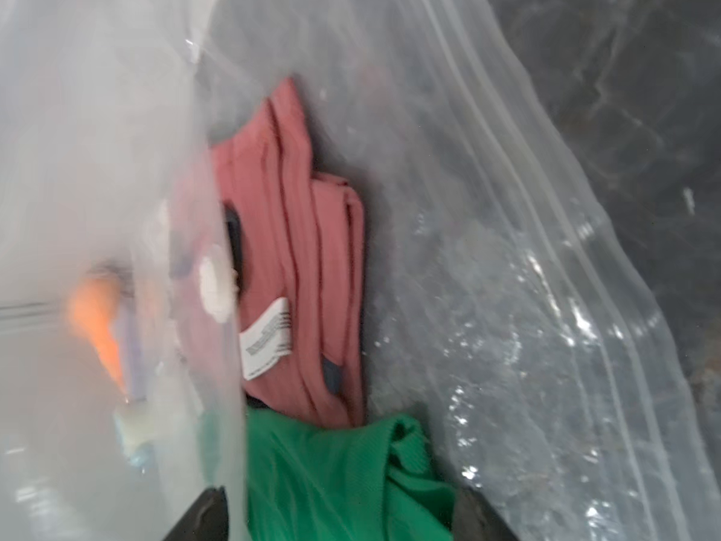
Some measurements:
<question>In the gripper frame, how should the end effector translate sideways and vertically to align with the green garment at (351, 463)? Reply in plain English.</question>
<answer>To line the gripper up with the green garment at (351, 463) in its own frame, it should move 0.1 centimeters left and 9.1 centimeters down.</answer>
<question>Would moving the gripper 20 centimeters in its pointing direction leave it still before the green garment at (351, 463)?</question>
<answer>Nope.</answer>
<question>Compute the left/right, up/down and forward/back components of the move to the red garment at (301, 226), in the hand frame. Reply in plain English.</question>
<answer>It needs 3.1 centimeters left, 0.3 centimeters up and 16.7 centimeters forward.</answer>
